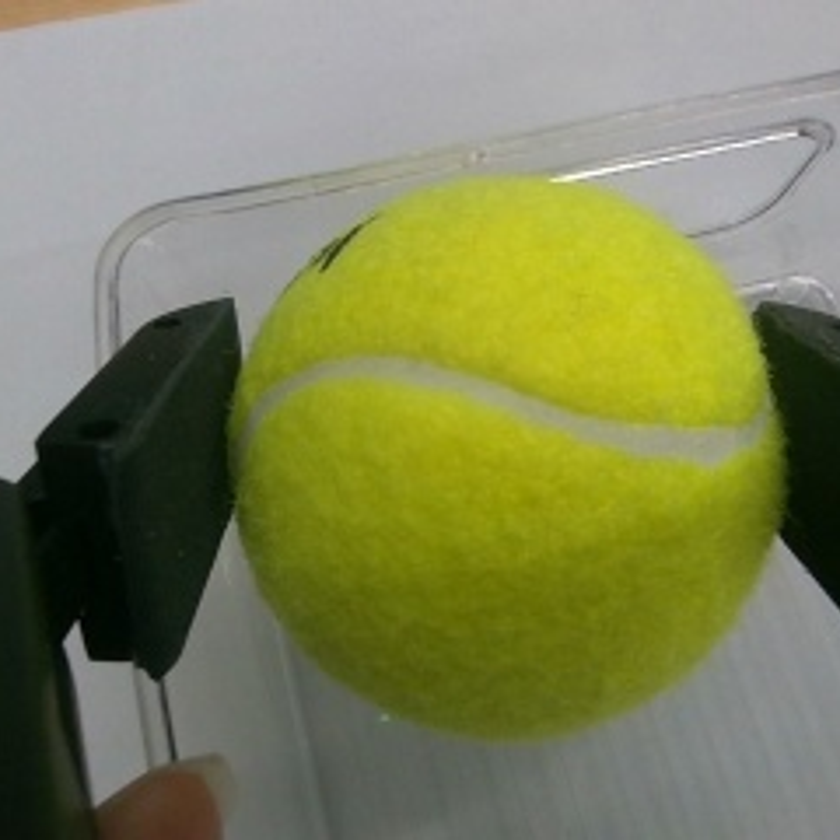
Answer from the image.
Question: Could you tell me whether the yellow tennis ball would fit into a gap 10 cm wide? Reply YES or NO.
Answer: YES

